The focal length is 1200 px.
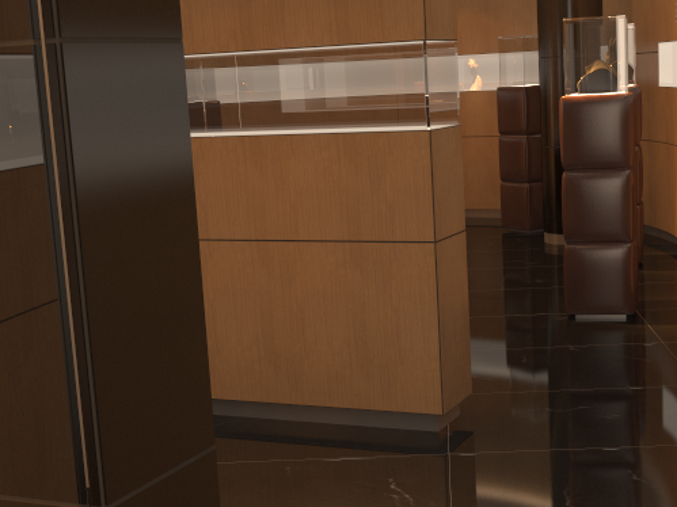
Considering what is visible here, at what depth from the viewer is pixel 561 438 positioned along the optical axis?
553cm

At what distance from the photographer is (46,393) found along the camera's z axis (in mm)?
2157

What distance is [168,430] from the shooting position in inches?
98.0

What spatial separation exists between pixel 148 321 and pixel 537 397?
412 centimetres

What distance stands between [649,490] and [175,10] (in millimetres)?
3152

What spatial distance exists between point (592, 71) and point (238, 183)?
9.69ft

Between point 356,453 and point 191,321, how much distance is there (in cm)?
308

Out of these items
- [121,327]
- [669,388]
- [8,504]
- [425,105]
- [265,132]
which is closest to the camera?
[8,504]

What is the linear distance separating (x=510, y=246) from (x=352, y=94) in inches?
242

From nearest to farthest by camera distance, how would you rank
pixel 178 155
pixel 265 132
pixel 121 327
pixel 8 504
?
pixel 8 504, pixel 121 327, pixel 178 155, pixel 265 132

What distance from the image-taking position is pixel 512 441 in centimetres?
554

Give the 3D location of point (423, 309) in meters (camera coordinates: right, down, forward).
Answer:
(0.40, 0.26, 5.63)

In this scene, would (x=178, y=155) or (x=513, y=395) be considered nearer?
(x=178, y=155)

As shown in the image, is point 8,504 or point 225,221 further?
point 225,221

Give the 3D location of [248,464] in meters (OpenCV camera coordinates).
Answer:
(-0.41, 0.96, 5.46)

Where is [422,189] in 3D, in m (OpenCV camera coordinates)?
(0.39, -0.30, 5.54)

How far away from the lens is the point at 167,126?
248 centimetres

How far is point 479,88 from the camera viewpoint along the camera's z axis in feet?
44.4

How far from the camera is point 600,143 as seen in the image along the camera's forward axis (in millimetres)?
7821

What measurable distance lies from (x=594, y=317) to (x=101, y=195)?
20.4 feet

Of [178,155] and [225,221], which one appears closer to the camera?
[178,155]

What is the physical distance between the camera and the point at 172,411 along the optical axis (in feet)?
8.21

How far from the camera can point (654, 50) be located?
11.2 meters
